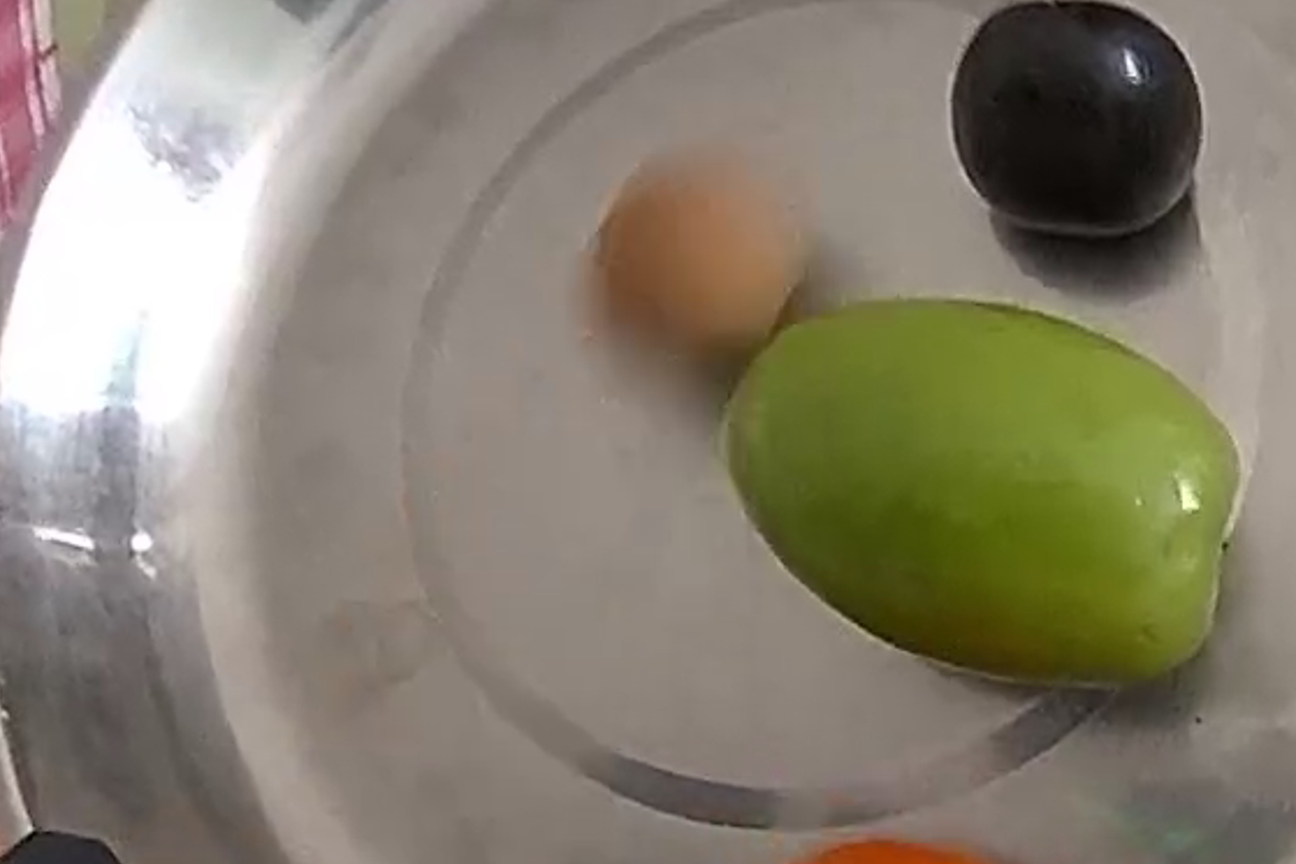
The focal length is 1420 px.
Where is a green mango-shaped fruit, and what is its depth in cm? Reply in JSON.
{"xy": [981, 480], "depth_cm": 12.8}
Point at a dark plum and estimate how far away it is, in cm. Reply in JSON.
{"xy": [1072, 103], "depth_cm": 14.3}
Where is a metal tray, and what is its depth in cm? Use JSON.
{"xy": [376, 605], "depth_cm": 18.3}
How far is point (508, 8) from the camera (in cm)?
19.7
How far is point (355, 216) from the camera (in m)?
0.198
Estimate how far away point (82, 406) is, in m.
0.184
